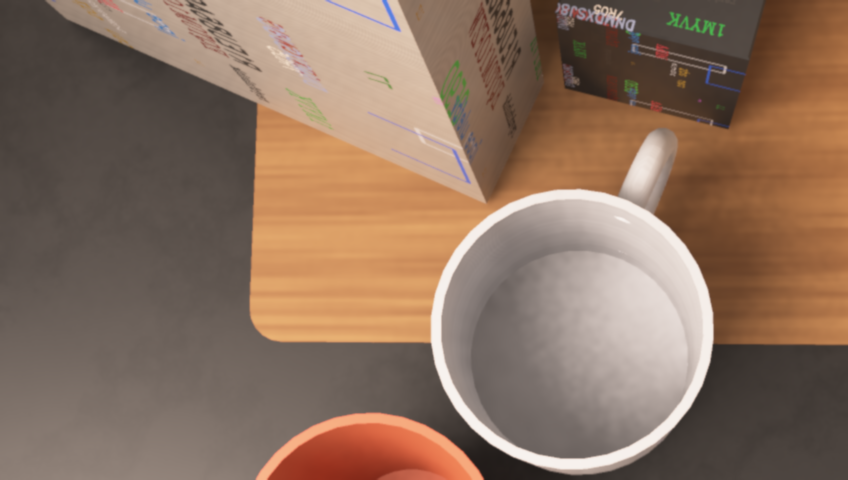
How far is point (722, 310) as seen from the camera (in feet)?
1.828

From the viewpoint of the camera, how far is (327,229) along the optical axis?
583 millimetres

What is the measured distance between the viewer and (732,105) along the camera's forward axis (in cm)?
53.4

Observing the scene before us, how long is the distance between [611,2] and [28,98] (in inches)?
10.18

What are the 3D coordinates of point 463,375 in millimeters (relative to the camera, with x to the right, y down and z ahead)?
(14, 48, 521)

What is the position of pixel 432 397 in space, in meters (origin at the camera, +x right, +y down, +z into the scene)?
(0.003, 0.061, 0.567)

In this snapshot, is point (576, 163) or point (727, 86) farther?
point (576, 163)

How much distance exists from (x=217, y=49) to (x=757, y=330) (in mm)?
226

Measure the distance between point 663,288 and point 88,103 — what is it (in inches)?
9.71

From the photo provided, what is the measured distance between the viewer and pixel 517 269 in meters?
0.565

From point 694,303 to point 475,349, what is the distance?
0.111 meters

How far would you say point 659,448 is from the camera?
552 mm

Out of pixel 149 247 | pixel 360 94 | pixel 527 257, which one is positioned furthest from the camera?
pixel 149 247

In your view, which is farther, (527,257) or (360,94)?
(527,257)

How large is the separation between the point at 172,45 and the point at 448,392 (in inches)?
7.21

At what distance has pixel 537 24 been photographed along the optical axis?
1.923 feet

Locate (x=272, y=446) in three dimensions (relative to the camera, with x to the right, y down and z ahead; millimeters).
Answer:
(-59, 80, 571)

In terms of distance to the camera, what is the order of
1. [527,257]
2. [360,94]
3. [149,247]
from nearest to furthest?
[360,94]
[527,257]
[149,247]

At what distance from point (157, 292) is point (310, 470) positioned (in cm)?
12.9

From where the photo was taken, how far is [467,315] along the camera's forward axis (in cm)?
53.2

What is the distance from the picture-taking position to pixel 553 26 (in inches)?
23.03

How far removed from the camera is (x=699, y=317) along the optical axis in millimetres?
469
